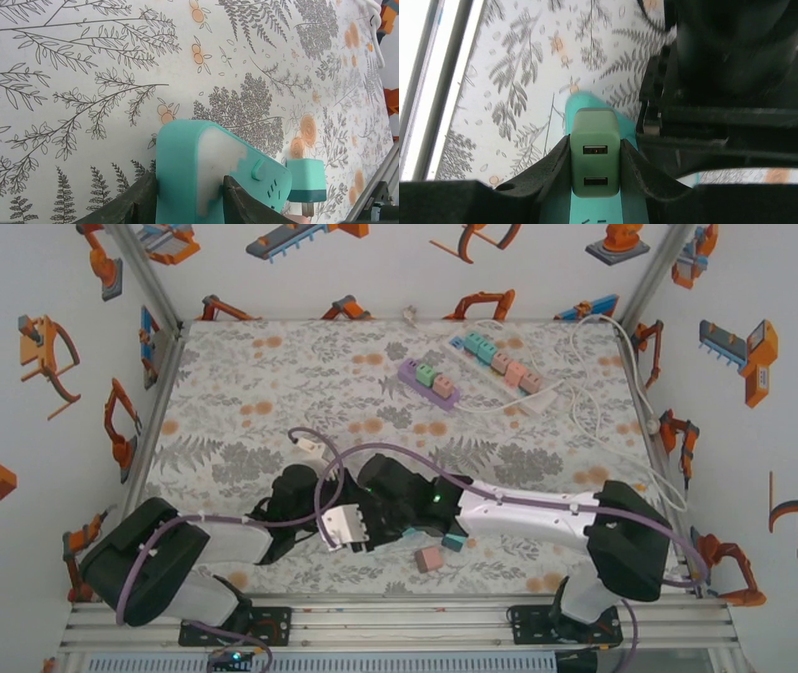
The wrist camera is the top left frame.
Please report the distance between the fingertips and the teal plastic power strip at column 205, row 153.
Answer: Straight-line range from the fingertips to the teal plastic power strip at column 205, row 153: 2.5cm.
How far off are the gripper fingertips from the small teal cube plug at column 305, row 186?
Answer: Distance from the fingertips to the small teal cube plug at column 305, row 186: 16.1cm.
